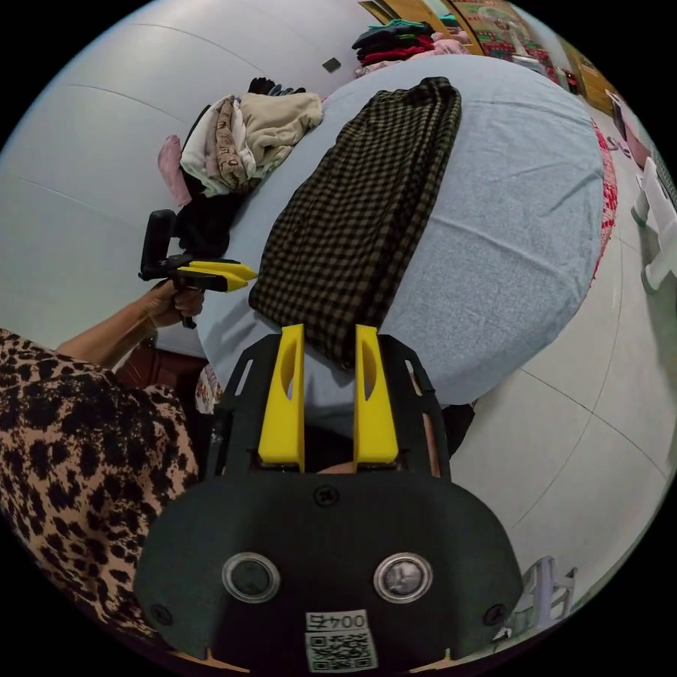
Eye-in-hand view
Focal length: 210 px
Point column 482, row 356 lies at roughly 5.7 inches from the camera.
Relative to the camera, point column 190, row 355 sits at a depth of 44.1 inches.
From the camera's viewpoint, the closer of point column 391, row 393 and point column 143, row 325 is point column 391, row 393.
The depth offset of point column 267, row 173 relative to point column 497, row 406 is -3.8 inches.
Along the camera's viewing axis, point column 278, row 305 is 11.5 inches out.
